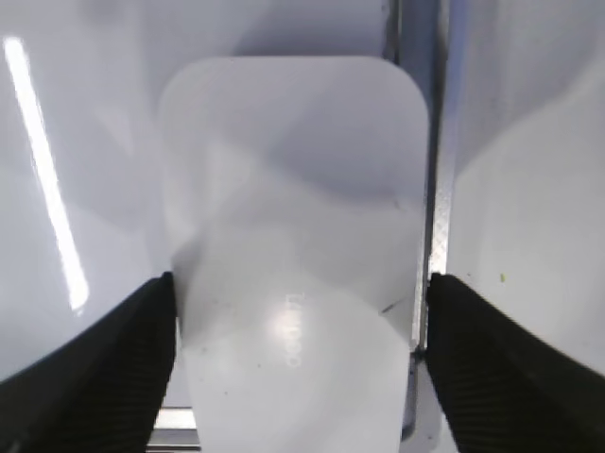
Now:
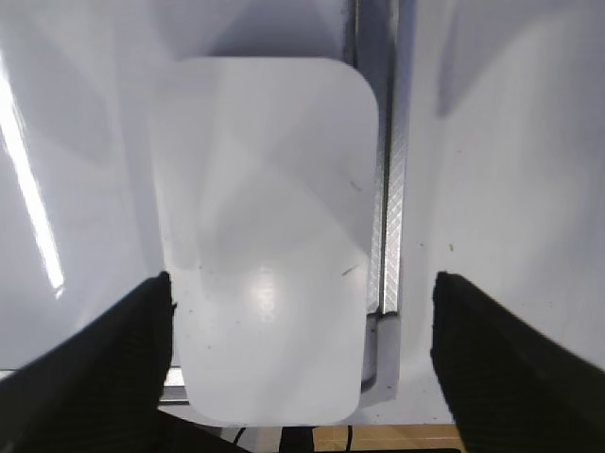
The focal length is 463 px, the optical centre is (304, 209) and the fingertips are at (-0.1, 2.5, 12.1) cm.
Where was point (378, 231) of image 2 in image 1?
[420, 260]
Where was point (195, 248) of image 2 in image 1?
[208, 275]
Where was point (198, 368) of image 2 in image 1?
[213, 416]
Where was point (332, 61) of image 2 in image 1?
[371, 63]
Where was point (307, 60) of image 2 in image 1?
[342, 62]
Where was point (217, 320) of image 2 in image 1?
[235, 361]
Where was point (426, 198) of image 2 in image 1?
[476, 222]
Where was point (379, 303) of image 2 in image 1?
[419, 341]
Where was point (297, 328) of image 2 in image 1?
[327, 373]
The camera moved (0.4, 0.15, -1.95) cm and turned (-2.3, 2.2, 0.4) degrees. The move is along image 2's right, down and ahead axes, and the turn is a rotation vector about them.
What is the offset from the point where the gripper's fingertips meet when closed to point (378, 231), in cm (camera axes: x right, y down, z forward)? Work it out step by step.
In image 1: (420, 260)
Lens distortion: small
With the camera's turn undone = (420, 260) rotated by (2.3, -2.2, -0.4) degrees = (401, 240)
Parallax in x = 401 - 378 = 23 px
Pixels from centre = 401 - 304 = 97 px
Depth = (focal length * move right - pixels from centre * move ahead) / parallax = (463 * 0.4 - 97 * (-1.95)) / 23 = (185.2 - (-189.15)) / 23 = 374.35 / 23 = 16.3 cm
Right of the camera = (x - centre x) * depth / focal length = (378 - 304) * 16.3 / 463 = 2.6 cm
Down from the camera = (y - centre y) * depth / focal length = (231 - 209) * 16.3 / 463 = 0.8 cm
Offset = (right, down, depth) - fingertips = (2.6, 0.8, 16.3) - (-0.1, 2.5, 12.1) = (2.7, -1.7, 4.2) cm
Is that point where the fingertips would close? no
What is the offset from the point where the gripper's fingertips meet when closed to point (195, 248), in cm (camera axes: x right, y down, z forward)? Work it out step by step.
In image 1: (208, 275)
Lens distortion: small
With the camera's turn undone = (208, 275) rotated by (2.3, -2.2, -0.4) degrees = (190, 257)
Parallax in y = 257 - 248 = 9 px, too small to triangulate
Depth ≈ 14.1 cm
Right of the camera = (x - centre x) * depth / focal length = (195 - 304) * 14.1 / 463 = -3.3 cm
Down from the camera = (y - centre y) * depth / focal length = (248 - 209) * 14.1 / 463 = 1.2 cm
Offset = (right, down, depth) - fingertips = (-3.3, 1.2, 14.1) - (-0.1, 2.5, 12.1) = (-3.2, -1.3, 2.0) cm
Is that point where the fingertips would close? no
